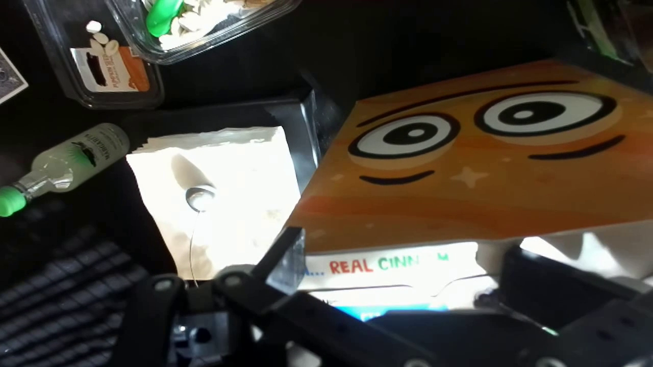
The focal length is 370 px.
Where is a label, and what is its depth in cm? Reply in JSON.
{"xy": [115, 72], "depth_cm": 43.7}
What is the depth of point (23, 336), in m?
0.764
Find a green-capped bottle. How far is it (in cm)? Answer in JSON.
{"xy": [81, 156], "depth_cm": 41.7}
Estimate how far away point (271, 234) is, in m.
0.406
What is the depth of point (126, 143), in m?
0.481
